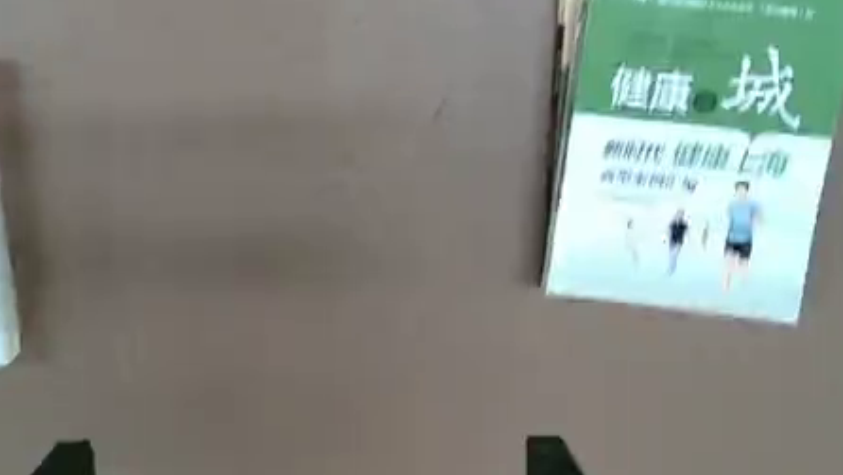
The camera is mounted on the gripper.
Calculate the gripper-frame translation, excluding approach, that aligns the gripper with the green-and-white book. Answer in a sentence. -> To aim the arm at the green-and-white book, jog it 9.3 in right and 2.1 in up.
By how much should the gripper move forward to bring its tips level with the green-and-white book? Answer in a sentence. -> Along where the gripper points, the separation between its tips and the green-and-white book is 13.2 in.
